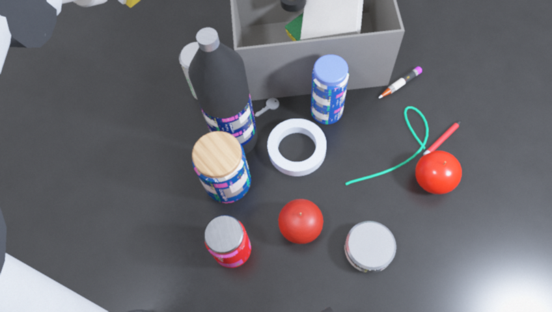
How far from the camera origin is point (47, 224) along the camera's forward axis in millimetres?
866

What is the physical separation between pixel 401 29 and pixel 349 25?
0.320 ft

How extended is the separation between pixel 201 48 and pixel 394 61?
1.338ft

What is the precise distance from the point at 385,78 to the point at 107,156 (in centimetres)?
58.1

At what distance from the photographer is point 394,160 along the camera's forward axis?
0.886 metres

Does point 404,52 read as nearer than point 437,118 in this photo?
No

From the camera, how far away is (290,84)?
0.920 meters

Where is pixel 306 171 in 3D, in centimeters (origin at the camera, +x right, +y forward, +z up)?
(5.7, 86.7, -2.9)

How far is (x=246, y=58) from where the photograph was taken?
0.830 m

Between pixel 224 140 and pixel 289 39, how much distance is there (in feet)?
1.170

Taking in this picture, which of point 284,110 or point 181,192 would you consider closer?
point 181,192

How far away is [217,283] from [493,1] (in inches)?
33.73

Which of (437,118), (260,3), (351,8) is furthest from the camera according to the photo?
(260,3)

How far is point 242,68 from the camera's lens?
70.6 centimetres

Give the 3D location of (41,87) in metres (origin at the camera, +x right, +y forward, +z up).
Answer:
(-0.509, 0.999, 0.149)

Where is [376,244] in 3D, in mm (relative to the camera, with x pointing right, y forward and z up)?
(172, 784, -152)

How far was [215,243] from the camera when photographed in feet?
2.379

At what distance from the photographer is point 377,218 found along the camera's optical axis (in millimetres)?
839

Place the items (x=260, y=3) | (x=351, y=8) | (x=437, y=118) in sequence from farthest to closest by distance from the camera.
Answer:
(x=260, y=3)
(x=437, y=118)
(x=351, y=8)

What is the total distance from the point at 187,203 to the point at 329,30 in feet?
1.391

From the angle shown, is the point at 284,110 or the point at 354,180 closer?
the point at 354,180

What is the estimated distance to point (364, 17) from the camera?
3.384ft

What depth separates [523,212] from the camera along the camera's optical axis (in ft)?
2.724
